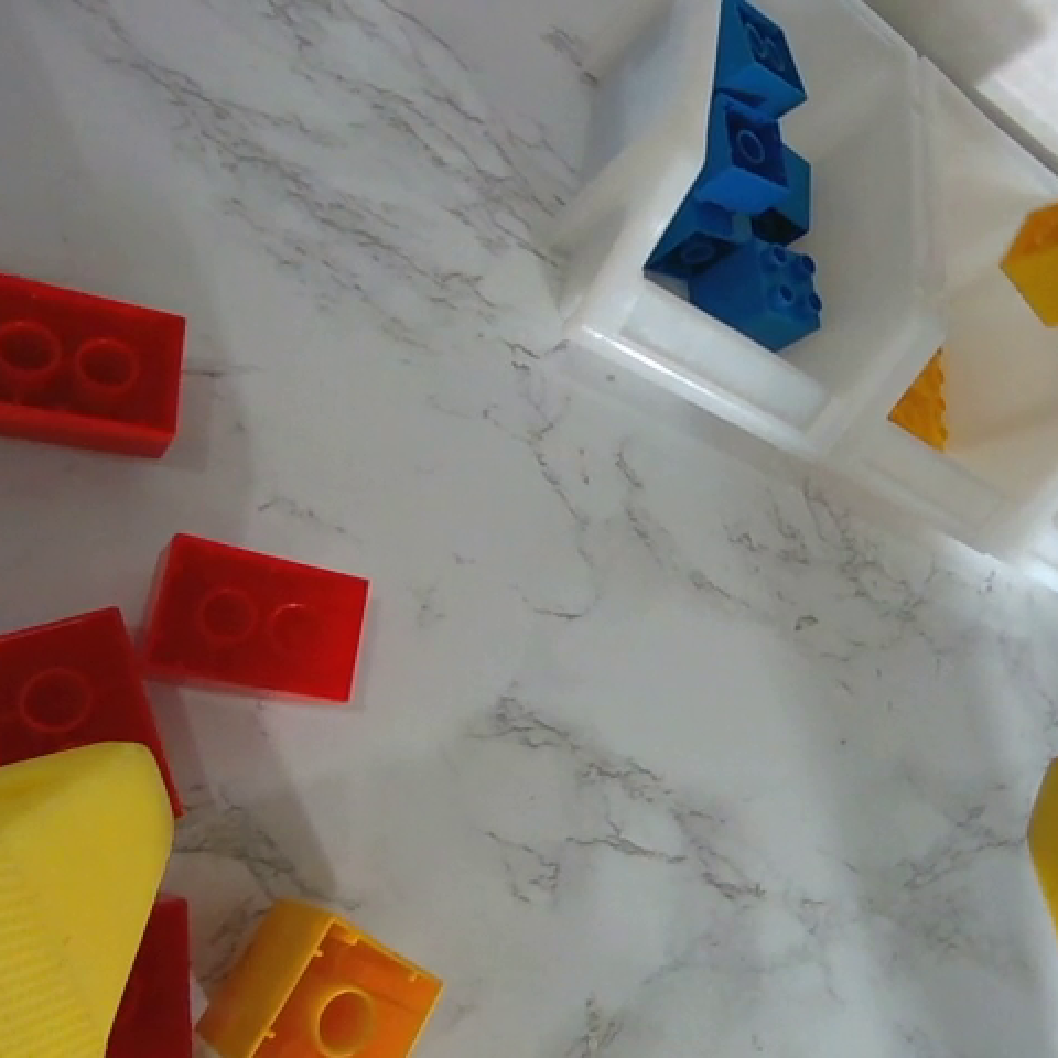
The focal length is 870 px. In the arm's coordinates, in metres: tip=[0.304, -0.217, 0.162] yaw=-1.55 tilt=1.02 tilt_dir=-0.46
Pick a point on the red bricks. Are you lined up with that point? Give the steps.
Red bricks: at (31, 353)
Going straight down, the gripper lands at: (222, 806)
Offset right in the picture ≈ -0.061 m
Offset up in the picture ≈ 0.094 m
Picture right, in the arm's axes = (cos(yaw), sin(yaw)) = (cos(-1.55), sin(-1.55)) = (0.021, -1.000)
Picture up, in the arm's axes = (-sin(yaw), cos(yaw)) = (1.000, 0.021)
Move = offset right × picture right + offset up × picture up = -0.061 × (0.021, -1.000) + 0.094 × (1.000, 0.021) = (0.093, 0.063) m
Target = tip + move = (0.304, -0.217) + (0.093, 0.063) = (0.397, -0.154) m
Length of the move = √(0.093² + 0.063²) = 0.112 m
Lined up (within 0.02 m)? 0.112 ≥ 0.02, so no
